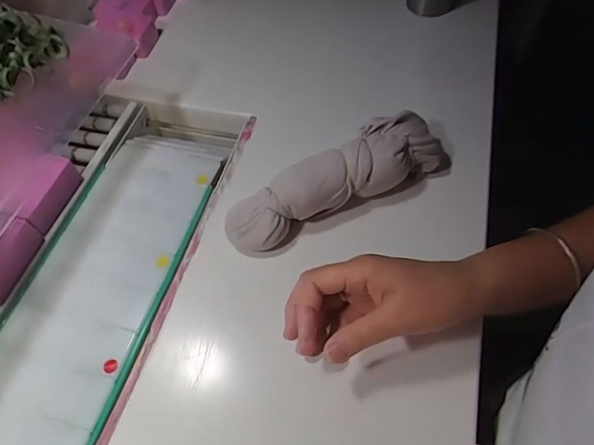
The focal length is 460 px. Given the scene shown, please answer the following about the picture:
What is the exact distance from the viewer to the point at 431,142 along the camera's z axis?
42.6cm

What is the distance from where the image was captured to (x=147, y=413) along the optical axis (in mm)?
585

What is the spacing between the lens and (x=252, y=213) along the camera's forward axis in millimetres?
395

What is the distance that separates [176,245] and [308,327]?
15.3cm

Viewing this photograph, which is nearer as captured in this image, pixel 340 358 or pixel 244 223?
pixel 340 358

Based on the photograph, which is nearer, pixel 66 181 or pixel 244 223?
pixel 244 223

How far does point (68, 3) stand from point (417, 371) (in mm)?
603

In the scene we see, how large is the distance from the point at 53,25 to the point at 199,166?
186 mm

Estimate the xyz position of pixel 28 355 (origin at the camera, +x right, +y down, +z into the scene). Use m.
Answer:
(-0.212, 0.106, 0.360)

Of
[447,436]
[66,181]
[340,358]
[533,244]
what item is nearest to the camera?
[340,358]

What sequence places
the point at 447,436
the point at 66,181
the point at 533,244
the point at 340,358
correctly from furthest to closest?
the point at 447,436 → the point at 66,181 → the point at 533,244 → the point at 340,358

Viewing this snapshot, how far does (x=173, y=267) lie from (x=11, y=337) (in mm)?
138

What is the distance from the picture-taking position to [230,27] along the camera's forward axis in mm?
717

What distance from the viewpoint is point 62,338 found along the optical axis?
0.365 meters

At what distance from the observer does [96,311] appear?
377mm

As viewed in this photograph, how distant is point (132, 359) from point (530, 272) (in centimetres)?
31.1

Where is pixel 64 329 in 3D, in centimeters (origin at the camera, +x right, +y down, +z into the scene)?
(-18.8, 8.7, 36.9)

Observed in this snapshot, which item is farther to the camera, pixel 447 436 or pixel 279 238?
pixel 447 436

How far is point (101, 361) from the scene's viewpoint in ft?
1.169

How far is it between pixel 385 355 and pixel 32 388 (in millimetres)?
271

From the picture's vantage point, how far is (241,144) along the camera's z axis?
48.6 centimetres

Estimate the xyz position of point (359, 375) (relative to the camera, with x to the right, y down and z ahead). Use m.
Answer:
(0.048, 0.117, 0.349)

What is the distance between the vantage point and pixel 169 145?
0.489 m
